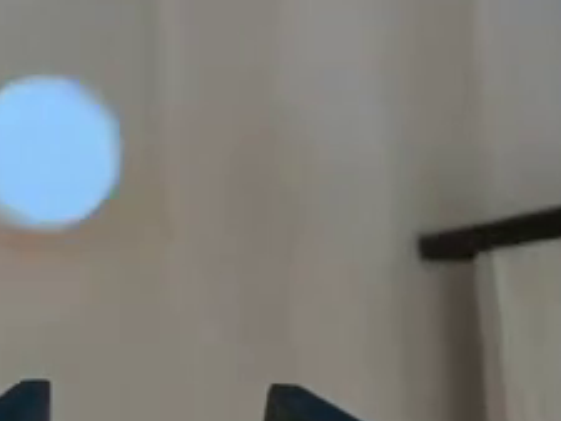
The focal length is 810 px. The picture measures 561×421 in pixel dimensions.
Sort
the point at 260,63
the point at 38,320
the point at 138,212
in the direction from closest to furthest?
the point at 38,320
the point at 138,212
the point at 260,63

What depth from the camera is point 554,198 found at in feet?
1.27

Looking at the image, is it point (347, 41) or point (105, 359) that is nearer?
point (105, 359)

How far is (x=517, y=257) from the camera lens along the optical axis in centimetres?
32.1

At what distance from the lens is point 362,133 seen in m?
0.35

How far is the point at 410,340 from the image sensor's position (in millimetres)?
349

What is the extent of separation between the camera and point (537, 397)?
0.32 m

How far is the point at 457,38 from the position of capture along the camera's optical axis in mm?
378

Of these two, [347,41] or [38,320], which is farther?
[347,41]

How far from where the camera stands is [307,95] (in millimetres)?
346

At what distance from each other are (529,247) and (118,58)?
0.17 metres

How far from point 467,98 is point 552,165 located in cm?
4.9

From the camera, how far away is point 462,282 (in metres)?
0.36

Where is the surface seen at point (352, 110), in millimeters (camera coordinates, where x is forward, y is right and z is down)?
(353, 27, -40)

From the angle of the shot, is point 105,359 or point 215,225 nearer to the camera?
point 105,359

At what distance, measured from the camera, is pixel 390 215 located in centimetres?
35.3

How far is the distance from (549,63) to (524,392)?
0.15 meters

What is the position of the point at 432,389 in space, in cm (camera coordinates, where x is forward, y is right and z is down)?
(34.9, 6.0, 7.4)

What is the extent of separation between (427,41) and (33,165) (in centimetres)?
20.1

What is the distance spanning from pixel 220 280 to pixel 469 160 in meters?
0.12

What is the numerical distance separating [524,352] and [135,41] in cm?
18.6

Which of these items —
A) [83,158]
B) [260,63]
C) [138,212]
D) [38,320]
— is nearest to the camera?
[83,158]

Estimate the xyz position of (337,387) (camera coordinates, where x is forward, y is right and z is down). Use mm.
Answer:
(333, 21, 71)
